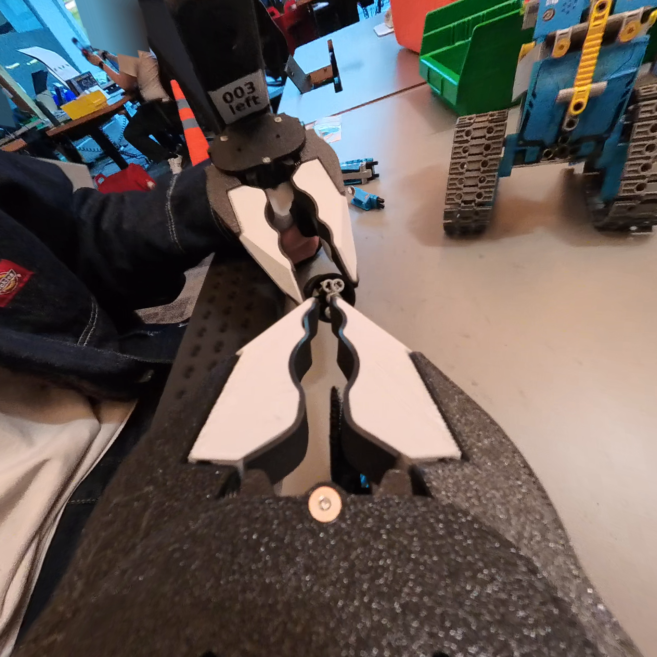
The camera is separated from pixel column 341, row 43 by 108.9 cm.
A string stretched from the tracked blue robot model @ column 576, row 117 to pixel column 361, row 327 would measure 23.0 cm.
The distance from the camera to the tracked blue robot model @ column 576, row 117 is 19.0 cm.
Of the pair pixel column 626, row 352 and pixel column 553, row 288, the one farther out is pixel column 553, row 288.
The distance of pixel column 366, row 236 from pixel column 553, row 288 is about 18.1 cm.
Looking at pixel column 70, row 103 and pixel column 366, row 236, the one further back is pixel column 70, row 103.
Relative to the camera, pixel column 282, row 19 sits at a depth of 221.6 cm.
